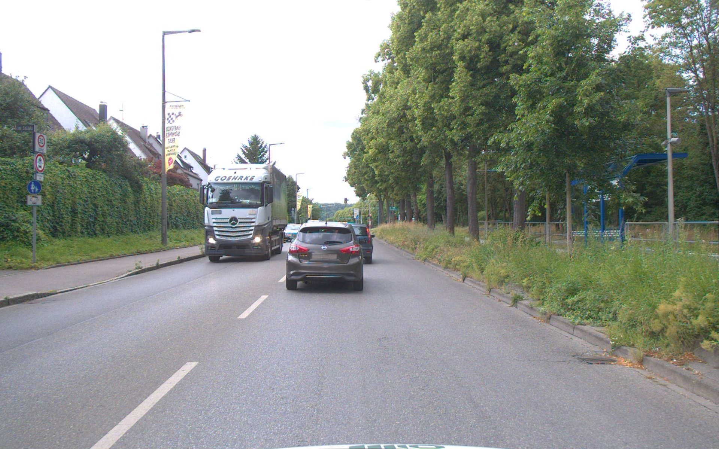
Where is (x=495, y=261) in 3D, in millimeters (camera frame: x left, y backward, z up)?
(-3182, -14825, -950)

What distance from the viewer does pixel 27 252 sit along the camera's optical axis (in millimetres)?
19496

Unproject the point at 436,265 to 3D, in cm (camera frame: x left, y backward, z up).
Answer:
(-261, -2238, -156)

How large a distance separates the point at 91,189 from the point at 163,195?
10.8 m

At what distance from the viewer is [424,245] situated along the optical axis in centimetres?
2716

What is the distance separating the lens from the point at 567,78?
14.5m

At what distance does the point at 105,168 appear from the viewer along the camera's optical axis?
33124 mm

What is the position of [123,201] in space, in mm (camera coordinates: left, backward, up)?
(12229, -30579, 933)

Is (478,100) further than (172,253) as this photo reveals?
No

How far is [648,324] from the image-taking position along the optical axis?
7477mm

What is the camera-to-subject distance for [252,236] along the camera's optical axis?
24767 millimetres

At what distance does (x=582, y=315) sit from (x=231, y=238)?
58.6ft

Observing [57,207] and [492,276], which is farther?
[57,207]

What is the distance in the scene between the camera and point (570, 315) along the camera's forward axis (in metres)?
9.26

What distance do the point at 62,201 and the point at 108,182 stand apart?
5316 millimetres

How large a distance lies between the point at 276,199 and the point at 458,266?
11.7 m

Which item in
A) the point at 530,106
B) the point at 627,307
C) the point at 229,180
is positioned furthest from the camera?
the point at 229,180

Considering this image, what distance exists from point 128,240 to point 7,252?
910cm

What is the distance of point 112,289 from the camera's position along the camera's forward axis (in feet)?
48.5

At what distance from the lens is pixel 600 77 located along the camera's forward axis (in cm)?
1378

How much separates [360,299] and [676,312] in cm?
663

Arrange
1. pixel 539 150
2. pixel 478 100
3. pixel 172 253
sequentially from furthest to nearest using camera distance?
pixel 172 253 > pixel 478 100 > pixel 539 150

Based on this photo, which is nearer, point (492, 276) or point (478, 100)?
point (492, 276)
